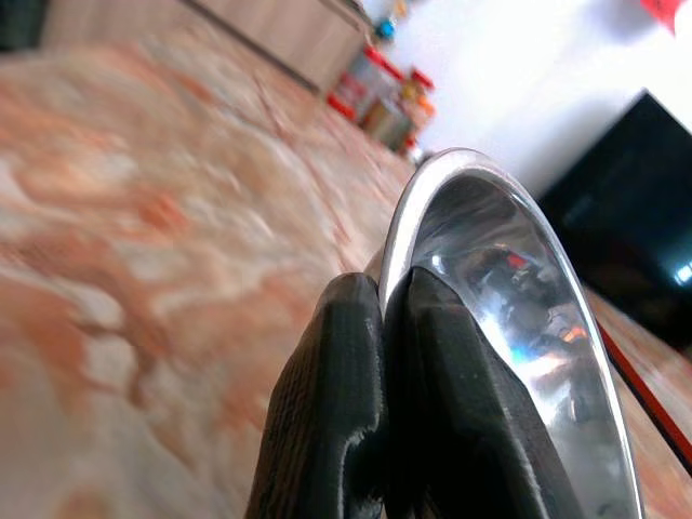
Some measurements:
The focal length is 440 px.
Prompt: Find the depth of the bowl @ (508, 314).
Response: 7.7 inches

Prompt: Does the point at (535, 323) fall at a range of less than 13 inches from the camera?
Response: yep

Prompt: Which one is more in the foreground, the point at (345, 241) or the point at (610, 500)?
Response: the point at (610, 500)

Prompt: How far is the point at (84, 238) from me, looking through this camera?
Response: 9.7 inches

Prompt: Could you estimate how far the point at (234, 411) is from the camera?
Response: 8.7 inches

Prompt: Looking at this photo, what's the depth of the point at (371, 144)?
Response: 34.1 inches

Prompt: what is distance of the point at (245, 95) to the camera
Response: 24.8 inches

